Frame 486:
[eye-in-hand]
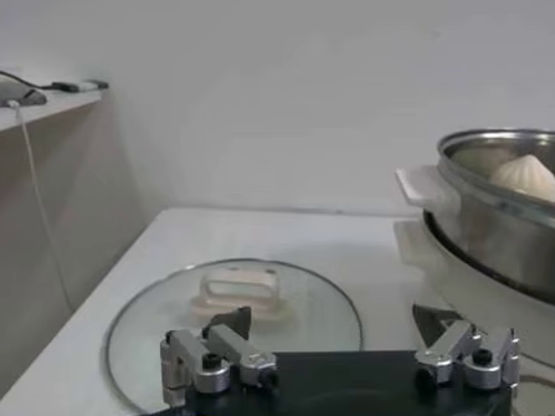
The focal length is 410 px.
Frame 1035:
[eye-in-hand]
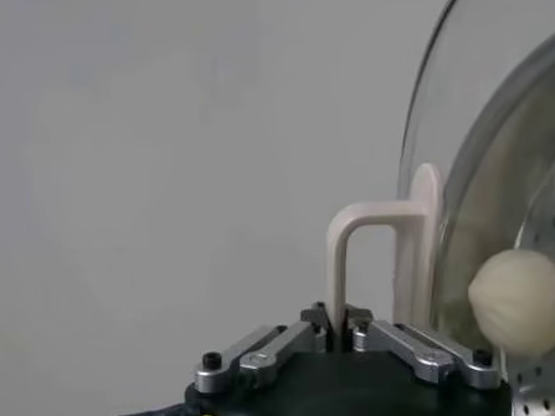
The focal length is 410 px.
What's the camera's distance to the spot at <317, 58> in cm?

Roughly 52 cm.

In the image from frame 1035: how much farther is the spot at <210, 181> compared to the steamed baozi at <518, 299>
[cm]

by 29 cm

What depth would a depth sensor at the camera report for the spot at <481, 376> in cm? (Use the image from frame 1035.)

It's 15 cm away.

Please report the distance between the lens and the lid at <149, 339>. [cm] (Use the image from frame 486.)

Close to 45 cm.

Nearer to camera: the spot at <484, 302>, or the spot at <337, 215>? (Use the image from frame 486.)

The spot at <484, 302>, it seems.

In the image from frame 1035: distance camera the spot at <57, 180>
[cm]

Its depth is about 56 cm.

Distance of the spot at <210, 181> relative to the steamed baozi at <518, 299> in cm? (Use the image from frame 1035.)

~39 cm

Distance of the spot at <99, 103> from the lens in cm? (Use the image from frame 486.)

Roughly 75 cm from the viewpoint.

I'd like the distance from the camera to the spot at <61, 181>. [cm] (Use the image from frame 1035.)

Around 56 cm.

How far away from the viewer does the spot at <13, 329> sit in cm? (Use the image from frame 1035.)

60 cm or so.

